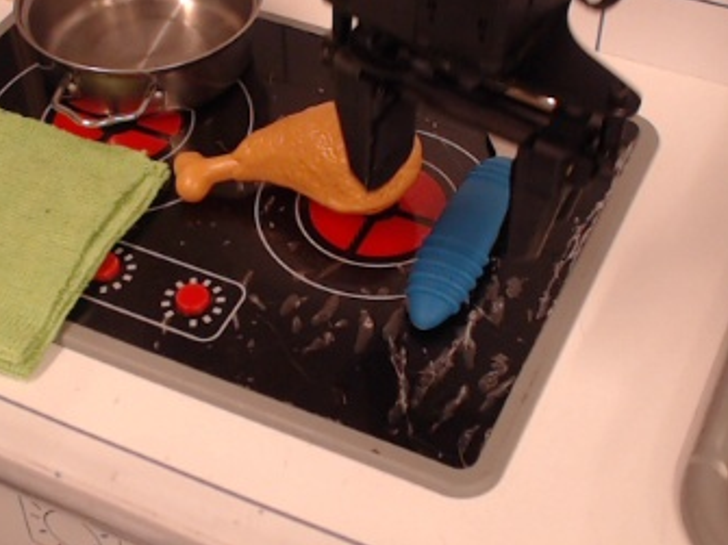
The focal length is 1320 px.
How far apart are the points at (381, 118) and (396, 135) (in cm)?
1.7
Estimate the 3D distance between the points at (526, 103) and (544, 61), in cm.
1.8
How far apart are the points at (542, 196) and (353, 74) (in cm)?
6.8
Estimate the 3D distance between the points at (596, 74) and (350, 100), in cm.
7.8
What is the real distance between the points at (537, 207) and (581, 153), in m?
0.02
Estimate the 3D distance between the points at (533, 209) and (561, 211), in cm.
3.0
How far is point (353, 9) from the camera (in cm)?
39.2
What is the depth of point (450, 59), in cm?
37.5
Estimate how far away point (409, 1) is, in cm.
39.4
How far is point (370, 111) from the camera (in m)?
0.41
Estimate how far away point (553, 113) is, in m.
0.38
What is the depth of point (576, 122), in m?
0.37
